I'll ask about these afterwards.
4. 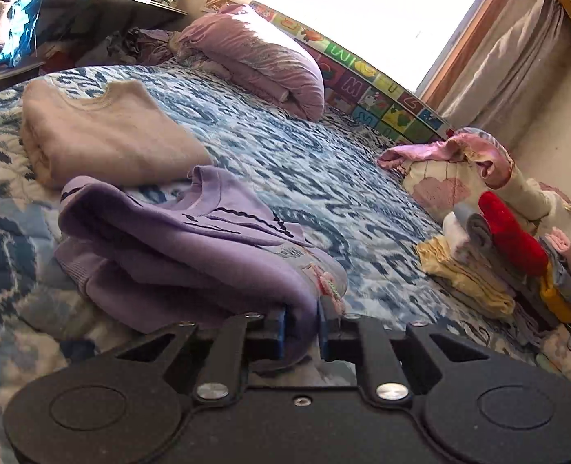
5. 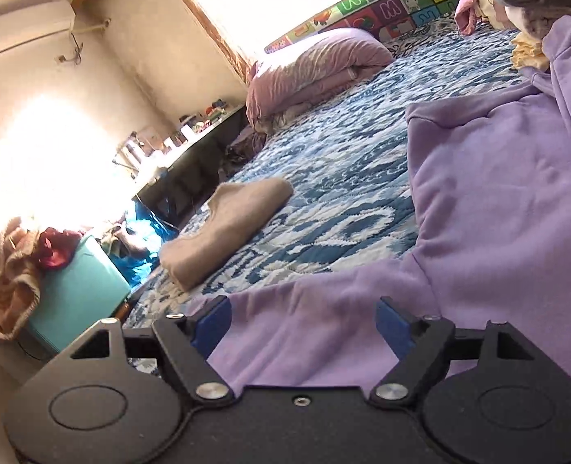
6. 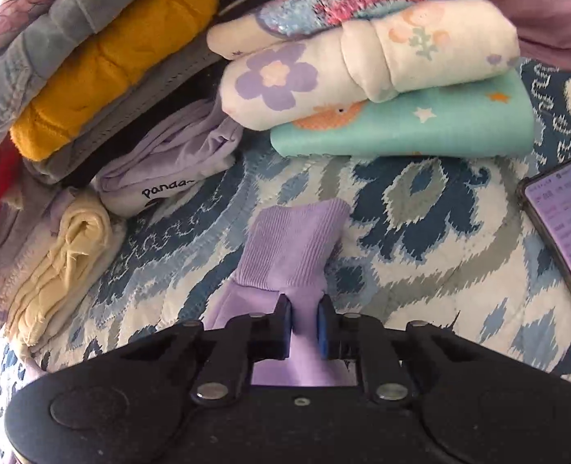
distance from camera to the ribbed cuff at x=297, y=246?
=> 6.7 in
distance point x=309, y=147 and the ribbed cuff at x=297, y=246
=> 3.6 in
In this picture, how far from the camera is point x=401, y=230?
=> 6.9 in
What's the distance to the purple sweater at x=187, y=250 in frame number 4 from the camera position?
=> 5.2 in
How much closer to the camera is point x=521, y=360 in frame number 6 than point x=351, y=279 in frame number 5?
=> 4.5 in
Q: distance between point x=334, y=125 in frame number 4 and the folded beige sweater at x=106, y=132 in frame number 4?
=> 56.9 in
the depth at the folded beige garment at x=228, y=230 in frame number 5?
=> 18.6 in
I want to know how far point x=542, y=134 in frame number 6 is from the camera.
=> 6.4 in
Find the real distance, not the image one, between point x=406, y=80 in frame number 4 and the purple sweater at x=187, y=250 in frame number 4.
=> 79.7 in
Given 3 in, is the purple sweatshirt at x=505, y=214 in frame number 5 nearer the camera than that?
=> no
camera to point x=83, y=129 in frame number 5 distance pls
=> 59.5 in
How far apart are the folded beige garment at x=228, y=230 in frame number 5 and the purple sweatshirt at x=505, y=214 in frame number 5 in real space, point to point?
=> 15.2 in
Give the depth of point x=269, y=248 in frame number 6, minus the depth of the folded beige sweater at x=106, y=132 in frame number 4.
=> -5.1 in
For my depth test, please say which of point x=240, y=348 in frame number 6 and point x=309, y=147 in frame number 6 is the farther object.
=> point x=309, y=147 in frame number 6
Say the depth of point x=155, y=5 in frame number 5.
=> 61.8 in
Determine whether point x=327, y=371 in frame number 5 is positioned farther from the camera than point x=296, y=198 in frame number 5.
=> no
